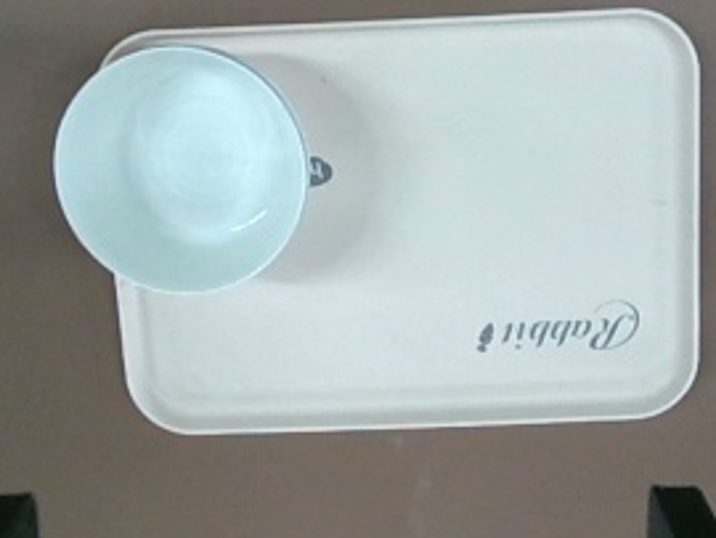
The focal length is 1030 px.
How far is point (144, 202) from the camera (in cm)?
52.0
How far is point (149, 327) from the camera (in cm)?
55.4
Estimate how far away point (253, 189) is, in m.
0.521
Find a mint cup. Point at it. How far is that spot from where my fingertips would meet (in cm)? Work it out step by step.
Where the fingertips would meet: at (349, 508), depth ≈ 16.4 cm
Mint cup: at (179, 155), depth ≈ 52.0 cm
Ahead = object depth − fingertip depth = 52.0 − 16.4 = 35.6 cm
Right of the fingertips ≈ -10.8 cm
Down from the fingertips ≈ -4.5 cm
Total distance = √(ahead² + right² + down²) = √(35.6² + (-10.8)² + (-4.5)²) = 37.5 cm
